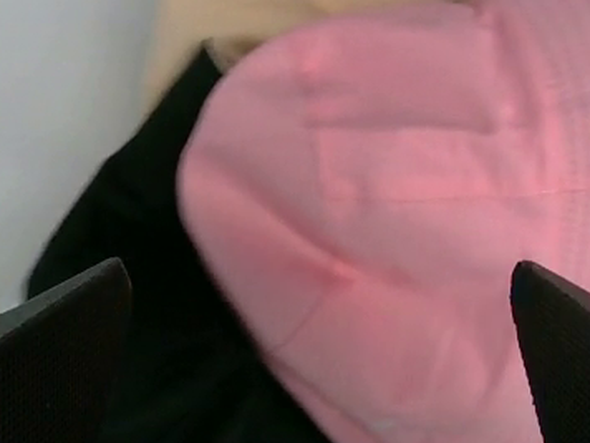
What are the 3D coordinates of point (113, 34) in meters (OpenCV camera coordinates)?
(-0.118, -0.122, 0.424)

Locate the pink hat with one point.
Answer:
[486, 180]

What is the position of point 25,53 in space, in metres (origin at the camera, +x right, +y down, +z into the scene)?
(-0.173, -0.108, 0.422)

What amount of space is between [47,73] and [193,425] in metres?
0.244

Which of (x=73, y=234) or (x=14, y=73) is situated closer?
(x=73, y=234)

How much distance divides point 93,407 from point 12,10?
36.8 centimetres

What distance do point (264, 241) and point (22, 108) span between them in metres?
0.248

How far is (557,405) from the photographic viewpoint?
0.123 meters

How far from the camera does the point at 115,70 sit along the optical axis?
16.64 inches

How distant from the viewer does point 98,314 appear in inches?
5.30

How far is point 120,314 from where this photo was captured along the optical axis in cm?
15.0

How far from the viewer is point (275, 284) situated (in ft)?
0.835

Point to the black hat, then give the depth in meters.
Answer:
(171, 379), 0.319 meters

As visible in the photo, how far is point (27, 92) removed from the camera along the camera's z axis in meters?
0.420

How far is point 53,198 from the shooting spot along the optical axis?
416 millimetres

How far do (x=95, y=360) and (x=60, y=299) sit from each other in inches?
0.76

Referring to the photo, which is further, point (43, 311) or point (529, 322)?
point (529, 322)

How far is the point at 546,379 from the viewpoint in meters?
0.130
